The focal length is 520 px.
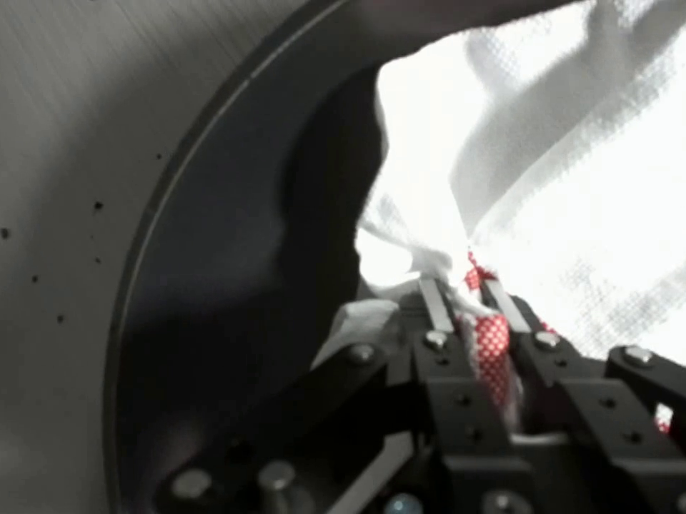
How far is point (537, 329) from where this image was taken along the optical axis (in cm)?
13.4

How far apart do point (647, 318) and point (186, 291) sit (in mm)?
155

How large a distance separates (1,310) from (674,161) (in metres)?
0.348

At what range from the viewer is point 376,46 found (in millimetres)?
189

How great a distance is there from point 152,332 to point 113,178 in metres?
0.107

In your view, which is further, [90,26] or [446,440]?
[90,26]

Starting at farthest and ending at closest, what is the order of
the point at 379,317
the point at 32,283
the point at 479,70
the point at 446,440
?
the point at 32,283 > the point at 479,70 > the point at 379,317 > the point at 446,440

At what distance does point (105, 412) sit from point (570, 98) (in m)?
0.199

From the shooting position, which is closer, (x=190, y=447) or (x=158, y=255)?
(x=158, y=255)

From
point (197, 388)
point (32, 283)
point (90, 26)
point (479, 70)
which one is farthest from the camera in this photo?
point (32, 283)

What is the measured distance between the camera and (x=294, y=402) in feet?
0.342

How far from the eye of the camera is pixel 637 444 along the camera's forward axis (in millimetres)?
85

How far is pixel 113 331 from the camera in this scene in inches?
7.15

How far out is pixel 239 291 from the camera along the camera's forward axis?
0.665 ft

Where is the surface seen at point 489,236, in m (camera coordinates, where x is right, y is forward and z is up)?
(0.049, 0.175, 0.007)

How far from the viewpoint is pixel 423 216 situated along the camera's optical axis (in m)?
0.168

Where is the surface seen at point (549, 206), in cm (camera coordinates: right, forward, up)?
(6.8, 17.0, 1.7)

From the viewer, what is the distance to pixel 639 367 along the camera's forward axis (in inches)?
4.51

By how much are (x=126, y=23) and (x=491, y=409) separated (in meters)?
0.240

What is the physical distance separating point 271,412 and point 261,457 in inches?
0.49

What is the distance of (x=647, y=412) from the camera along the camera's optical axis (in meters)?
0.093

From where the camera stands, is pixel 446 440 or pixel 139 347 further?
pixel 139 347

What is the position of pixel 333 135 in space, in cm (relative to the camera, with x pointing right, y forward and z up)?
(-0.4, 20.0, 4.6)
